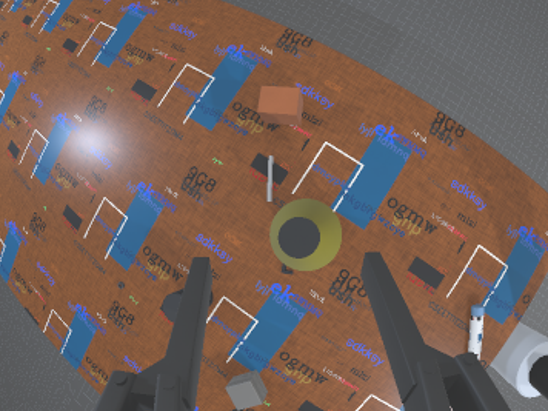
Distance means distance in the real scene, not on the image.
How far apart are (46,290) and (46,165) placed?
230 millimetres

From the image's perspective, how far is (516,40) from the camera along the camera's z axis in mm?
1038

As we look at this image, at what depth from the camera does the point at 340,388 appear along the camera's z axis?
397 mm

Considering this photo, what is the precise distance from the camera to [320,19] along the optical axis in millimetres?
1202

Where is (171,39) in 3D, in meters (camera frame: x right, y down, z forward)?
(-0.165, -0.268, 0.472)

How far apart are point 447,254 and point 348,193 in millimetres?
153

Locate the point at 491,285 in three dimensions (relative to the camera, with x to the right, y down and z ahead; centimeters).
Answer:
(28.9, 10.8, 36.7)

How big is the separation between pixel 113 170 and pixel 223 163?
188mm

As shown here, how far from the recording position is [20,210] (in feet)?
1.703

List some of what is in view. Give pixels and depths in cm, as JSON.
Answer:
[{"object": "cube", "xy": [247, 390], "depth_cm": 38.2}, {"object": "bottle", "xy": [305, 234], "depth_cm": 23.7}, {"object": "marker", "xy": [476, 330], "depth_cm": 35.2}, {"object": "block", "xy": [280, 105], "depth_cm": 38.4}]

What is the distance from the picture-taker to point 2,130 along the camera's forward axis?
0.548 m

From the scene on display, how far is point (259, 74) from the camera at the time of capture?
0.441m

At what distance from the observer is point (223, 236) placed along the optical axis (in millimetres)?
437

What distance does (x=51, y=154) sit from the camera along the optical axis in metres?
0.508

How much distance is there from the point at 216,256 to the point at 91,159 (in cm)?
27.0
